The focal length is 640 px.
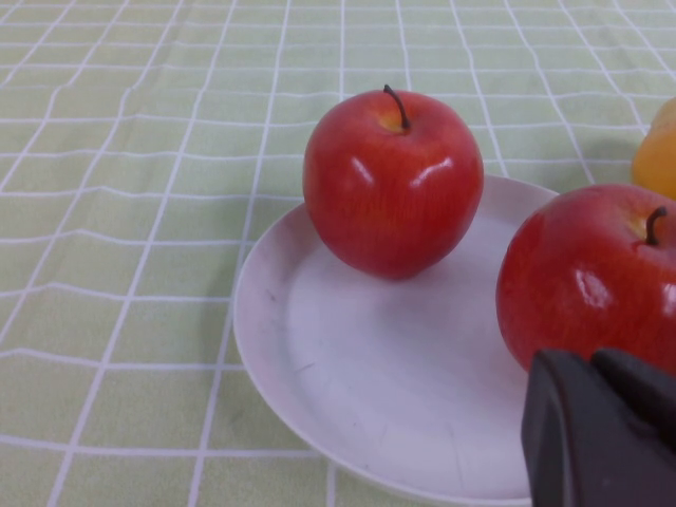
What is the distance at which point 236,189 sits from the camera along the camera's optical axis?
0.37 metres

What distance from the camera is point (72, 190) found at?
1.196 ft

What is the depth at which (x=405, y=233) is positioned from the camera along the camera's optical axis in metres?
0.26

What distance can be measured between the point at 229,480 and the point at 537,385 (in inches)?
6.07

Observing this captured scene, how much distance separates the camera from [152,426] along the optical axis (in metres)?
0.25

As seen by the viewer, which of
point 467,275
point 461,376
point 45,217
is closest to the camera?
point 461,376

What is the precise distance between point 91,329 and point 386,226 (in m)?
0.14

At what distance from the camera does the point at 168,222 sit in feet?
1.12

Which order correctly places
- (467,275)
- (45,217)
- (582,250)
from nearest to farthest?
(582,250) → (467,275) → (45,217)

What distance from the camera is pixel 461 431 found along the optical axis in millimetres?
243

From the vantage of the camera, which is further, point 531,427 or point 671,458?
point 531,427

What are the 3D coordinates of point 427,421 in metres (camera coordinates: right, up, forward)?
(0.036, -0.062, 0.246)

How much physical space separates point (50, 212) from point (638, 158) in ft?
1.02

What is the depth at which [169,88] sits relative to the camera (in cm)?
45.8

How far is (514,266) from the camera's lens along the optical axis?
0.23 metres

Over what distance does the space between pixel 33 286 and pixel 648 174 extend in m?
0.30

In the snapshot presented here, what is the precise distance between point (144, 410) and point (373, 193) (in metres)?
0.12

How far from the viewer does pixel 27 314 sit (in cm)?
29.3

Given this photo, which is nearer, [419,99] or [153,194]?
[419,99]

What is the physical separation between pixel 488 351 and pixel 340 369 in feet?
0.21

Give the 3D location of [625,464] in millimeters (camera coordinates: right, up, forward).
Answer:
(34, -23, 74)

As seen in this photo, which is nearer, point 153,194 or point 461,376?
point 461,376

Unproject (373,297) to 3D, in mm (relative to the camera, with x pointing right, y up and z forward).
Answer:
(18, -16, 296)
